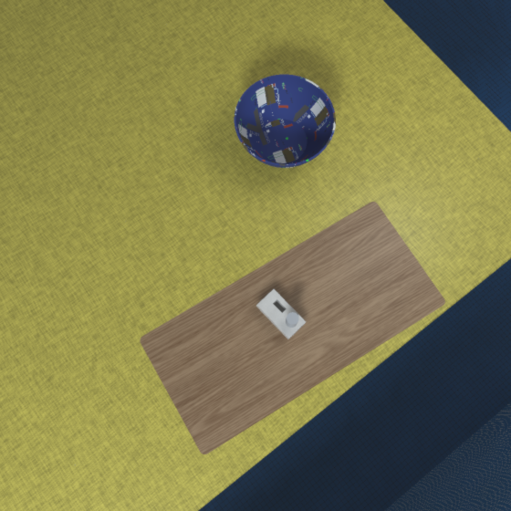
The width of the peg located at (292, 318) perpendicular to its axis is 20mm.
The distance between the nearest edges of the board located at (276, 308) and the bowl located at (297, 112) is 203mm.
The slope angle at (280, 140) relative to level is 0 deg.
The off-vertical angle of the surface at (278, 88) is 22 deg.
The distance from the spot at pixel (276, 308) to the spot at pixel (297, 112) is 363mm.
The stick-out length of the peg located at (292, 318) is 34mm.
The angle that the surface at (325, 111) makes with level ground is 69 deg.
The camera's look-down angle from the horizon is 75 deg.
